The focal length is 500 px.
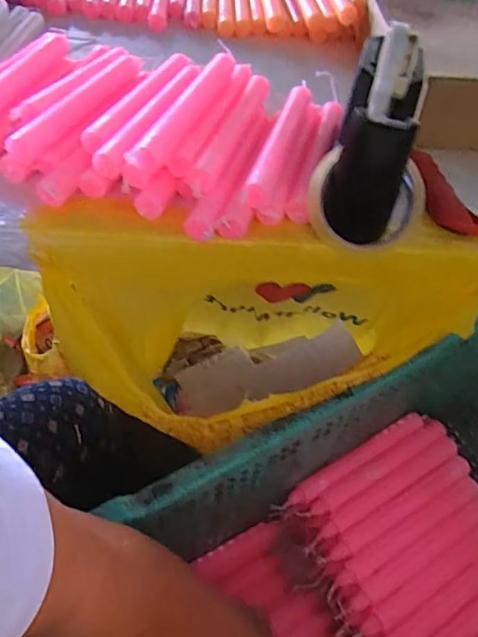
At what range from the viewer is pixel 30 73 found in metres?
0.50

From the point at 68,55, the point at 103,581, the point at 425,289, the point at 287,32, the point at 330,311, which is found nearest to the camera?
the point at 103,581

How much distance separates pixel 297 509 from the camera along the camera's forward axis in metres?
0.55

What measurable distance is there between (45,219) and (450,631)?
535mm

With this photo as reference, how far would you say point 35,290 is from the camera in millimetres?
841

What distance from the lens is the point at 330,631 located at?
0.54 metres

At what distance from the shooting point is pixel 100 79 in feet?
1.60

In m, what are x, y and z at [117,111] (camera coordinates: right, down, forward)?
(-0.108, -0.185, 0.442)

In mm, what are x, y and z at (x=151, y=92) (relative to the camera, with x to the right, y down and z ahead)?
(-85, -218, 479)

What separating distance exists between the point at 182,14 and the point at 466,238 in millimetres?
528

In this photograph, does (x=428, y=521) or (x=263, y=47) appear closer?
(x=428, y=521)

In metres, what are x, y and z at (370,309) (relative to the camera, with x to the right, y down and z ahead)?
(0.128, -0.008, 0.483)

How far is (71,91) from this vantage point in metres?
0.47

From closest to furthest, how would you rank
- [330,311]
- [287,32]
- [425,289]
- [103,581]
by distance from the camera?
[103,581] → [425,289] → [330,311] → [287,32]

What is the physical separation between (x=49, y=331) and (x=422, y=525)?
1.982 feet

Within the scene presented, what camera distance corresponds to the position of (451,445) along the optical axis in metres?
0.61

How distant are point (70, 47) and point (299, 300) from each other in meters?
0.42

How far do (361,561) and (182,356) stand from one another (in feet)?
0.94

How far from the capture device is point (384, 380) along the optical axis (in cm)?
47.4

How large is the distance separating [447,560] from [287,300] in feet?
1.07

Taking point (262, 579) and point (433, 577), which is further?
point (262, 579)

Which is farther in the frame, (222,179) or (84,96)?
(84,96)

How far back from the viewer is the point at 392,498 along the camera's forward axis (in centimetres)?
56.0
